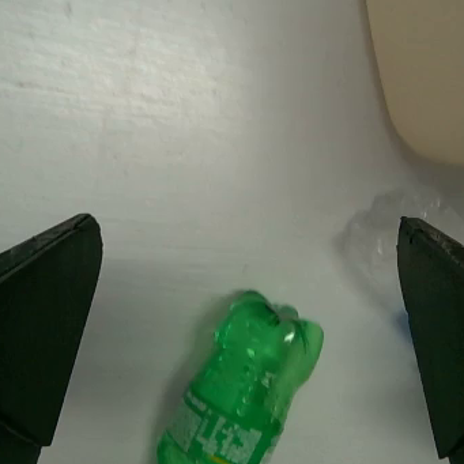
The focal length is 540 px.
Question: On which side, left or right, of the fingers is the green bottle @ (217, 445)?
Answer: Left.

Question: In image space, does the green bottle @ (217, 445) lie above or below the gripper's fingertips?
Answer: Below.

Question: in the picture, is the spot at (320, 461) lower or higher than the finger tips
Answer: Lower.

